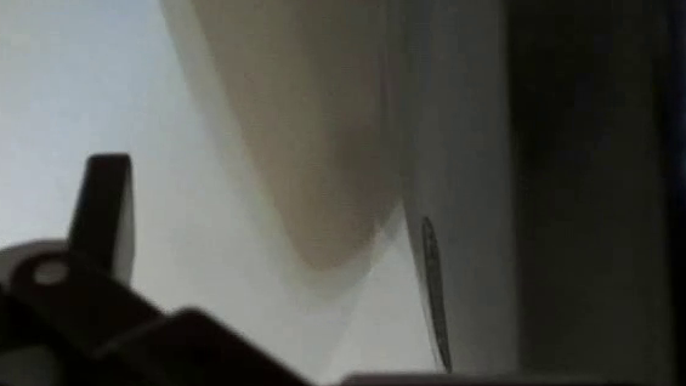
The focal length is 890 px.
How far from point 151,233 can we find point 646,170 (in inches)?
12.02

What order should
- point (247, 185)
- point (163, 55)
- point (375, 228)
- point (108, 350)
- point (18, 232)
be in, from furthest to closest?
point (375, 228) > point (247, 185) > point (163, 55) > point (18, 232) > point (108, 350)

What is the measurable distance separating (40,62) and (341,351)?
0.872ft

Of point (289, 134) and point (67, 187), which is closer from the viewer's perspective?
point (67, 187)

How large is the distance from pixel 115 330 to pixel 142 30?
313 millimetres

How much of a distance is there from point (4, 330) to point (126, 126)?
290 mm

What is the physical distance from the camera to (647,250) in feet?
0.449

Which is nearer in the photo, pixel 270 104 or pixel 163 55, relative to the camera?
pixel 163 55

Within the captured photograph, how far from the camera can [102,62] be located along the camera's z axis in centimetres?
37.5

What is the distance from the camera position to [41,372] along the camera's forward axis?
4.43 inches

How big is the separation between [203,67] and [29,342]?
328mm

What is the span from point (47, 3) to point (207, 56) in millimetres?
95

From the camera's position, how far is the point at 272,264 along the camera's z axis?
48.1 centimetres

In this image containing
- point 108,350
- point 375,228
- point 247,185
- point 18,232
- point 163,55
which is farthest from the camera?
point 375,228

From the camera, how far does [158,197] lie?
410mm

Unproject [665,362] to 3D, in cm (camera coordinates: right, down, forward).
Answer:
(4.5, 2.4, 13.9)

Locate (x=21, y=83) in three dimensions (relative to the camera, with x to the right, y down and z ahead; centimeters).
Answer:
(-13.0, -4.4, 34.4)

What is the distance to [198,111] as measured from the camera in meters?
0.425

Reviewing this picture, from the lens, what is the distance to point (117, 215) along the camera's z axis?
0.131 meters

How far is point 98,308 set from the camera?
106 millimetres

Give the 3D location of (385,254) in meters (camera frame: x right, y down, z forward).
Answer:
(0.024, 0.037, 0.563)

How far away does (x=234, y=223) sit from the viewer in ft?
1.488

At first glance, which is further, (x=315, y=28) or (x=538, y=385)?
(x=315, y=28)
